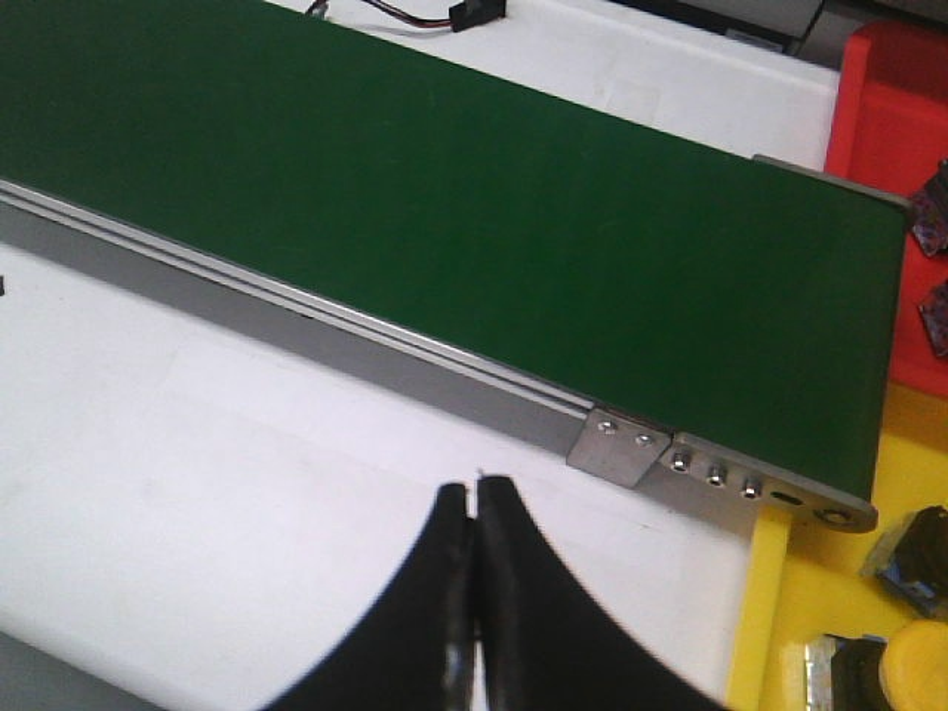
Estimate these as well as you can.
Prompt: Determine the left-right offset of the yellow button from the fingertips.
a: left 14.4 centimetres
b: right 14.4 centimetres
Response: b

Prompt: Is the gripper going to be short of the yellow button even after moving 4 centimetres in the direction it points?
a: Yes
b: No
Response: a

